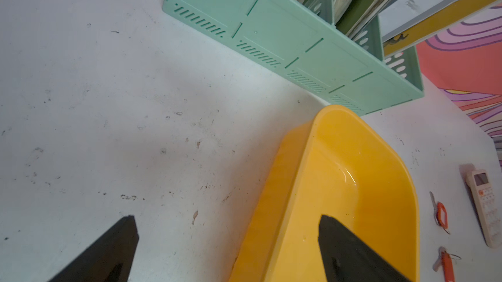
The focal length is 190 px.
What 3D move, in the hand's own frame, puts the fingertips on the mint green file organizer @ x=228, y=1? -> Right 0.2 cm, up 9.8 cm, forward 15.8 cm.
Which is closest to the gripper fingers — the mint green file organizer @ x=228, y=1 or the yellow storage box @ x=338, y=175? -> The mint green file organizer.
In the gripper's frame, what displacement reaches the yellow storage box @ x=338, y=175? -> Right 15.3 cm, down 9.6 cm, forward 14.1 cm.
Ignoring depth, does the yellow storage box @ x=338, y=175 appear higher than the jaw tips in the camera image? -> Yes.
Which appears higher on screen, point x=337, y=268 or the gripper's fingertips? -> The gripper's fingertips.
